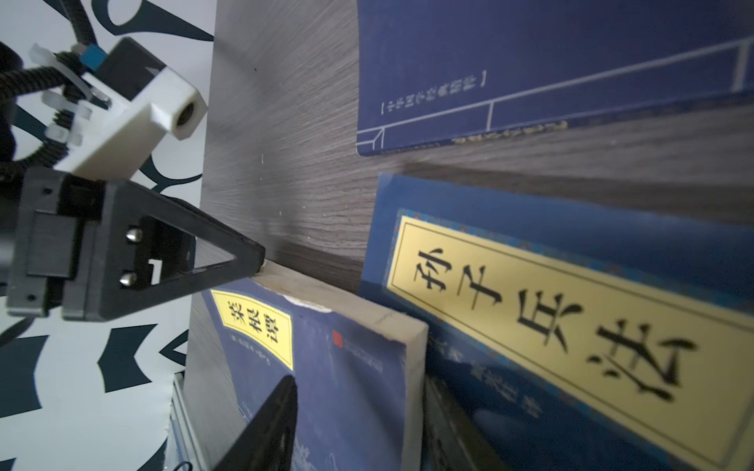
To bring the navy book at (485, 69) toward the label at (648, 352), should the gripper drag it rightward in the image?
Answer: yes
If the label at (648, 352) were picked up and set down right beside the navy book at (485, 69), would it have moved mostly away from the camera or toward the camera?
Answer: away from the camera
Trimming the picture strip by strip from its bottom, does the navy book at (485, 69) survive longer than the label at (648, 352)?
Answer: yes
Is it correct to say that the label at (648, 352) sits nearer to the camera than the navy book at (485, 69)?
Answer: yes
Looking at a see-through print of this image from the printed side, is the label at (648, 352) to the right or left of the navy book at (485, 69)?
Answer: right
